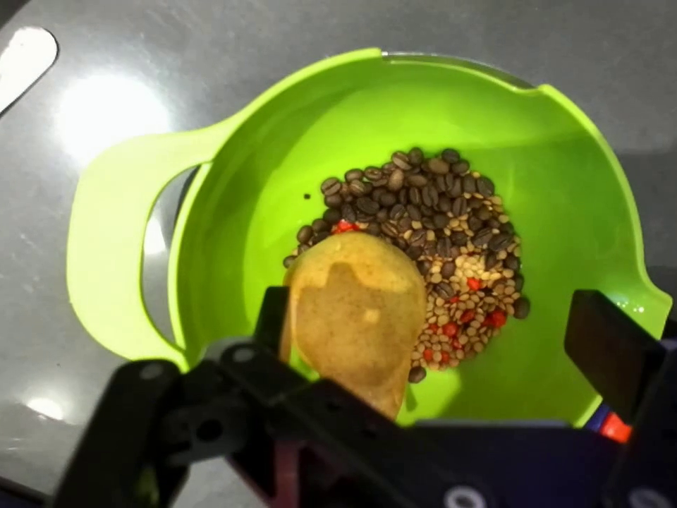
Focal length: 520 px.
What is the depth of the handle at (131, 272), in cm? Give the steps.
True span ≈ 8.4 cm
Edges: (115, 353), (159, 135)
Span in the image = √((159 - 115)² + (353 - 135)²) = 222 px
Distance from the camera = focal length · true span / span in the image = 520 · 8.4 / 222 = 19.7 cm
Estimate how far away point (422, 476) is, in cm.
7.3
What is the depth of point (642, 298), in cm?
21.3
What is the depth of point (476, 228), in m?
0.27
